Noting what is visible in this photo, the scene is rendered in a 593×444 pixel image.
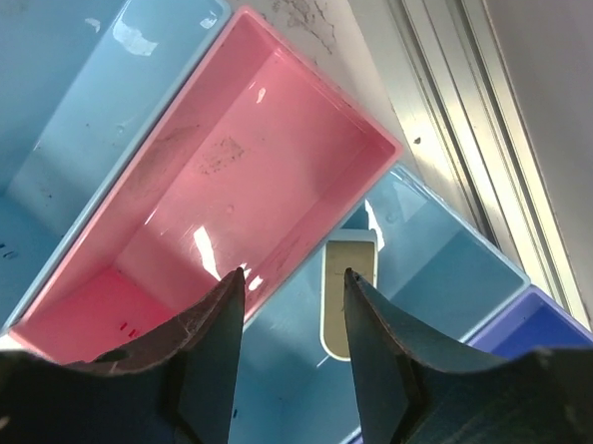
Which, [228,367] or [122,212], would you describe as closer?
[228,367]

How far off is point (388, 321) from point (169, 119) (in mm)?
107

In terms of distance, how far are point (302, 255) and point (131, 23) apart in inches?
5.94

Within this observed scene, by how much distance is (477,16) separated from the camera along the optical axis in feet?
0.68

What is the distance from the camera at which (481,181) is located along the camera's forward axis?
0.23m

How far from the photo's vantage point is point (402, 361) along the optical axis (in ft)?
0.22

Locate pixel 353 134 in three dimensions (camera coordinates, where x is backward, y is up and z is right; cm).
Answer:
(-20.9, 4.7, 3.1)

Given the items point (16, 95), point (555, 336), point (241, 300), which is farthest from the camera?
point (555, 336)

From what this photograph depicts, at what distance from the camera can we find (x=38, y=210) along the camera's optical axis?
0.23 metres

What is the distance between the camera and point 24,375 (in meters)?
0.03

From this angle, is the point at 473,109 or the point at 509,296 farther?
the point at 473,109

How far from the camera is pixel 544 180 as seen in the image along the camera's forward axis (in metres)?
0.23

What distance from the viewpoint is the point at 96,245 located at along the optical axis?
0.594ft

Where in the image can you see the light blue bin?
(445, 284)

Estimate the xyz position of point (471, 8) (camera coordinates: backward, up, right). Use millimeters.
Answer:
(-207, 114, 94)

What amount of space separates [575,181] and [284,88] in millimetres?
164

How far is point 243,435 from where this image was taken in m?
0.21

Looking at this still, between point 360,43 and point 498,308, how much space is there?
142mm
